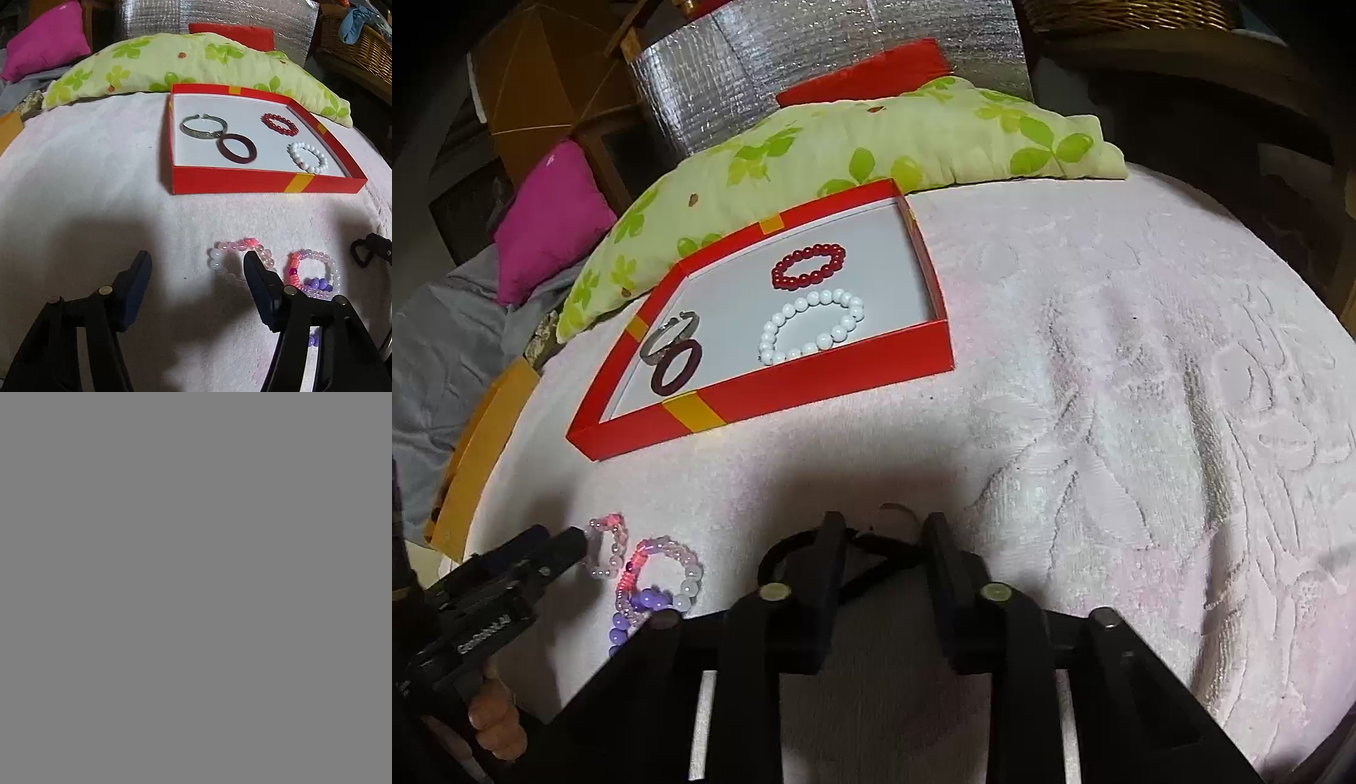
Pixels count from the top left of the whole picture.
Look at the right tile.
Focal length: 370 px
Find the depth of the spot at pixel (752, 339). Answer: roughly 231 mm
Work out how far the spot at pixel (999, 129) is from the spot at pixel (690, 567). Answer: roughly 469 mm
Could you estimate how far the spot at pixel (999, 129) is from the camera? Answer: roughly 294 mm
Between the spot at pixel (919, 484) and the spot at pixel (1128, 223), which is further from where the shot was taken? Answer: the spot at pixel (1128, 223)
